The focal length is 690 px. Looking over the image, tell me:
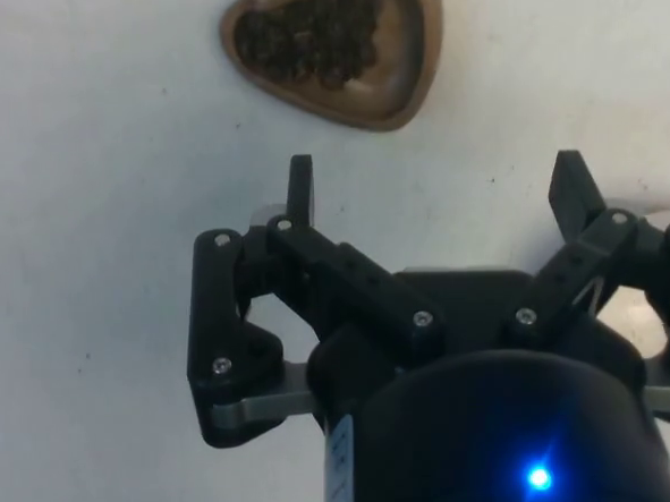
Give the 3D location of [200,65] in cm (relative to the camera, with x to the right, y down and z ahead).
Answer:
(-6.3, -8.7, 32.5)

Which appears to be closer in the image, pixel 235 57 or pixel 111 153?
pixel 235 57

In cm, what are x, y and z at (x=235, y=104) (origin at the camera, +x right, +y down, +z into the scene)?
(-4.8, -7.1, 33.6)

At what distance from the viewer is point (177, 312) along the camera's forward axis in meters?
0.416

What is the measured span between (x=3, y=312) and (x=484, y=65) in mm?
311

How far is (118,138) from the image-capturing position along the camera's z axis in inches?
13.75

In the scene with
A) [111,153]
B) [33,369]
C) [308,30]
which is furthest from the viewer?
[33,369]

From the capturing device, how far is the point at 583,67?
32.1 cm

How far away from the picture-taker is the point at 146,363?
44.2 cm

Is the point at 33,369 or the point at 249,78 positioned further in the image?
the point at 33,369

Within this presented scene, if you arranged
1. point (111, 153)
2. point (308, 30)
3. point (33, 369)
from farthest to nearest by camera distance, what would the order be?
point (33, 369) → point (111, 153) → point (308, 30)

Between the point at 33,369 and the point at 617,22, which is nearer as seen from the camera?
the point at 617,22

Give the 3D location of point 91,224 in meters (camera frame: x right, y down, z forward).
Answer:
(-0.133, -0.014, 0.380)

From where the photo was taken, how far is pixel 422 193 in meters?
0.364

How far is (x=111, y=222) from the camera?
37.9 cm

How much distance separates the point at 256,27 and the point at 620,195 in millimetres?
204

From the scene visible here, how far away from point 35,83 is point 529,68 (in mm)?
233

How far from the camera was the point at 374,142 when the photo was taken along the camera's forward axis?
1.136 ft

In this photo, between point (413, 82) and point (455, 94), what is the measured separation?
2.4 cm

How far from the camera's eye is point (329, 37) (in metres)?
0.308

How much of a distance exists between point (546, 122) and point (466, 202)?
0.057 m

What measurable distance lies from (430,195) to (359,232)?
0.144 feet

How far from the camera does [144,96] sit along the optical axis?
33.6cm
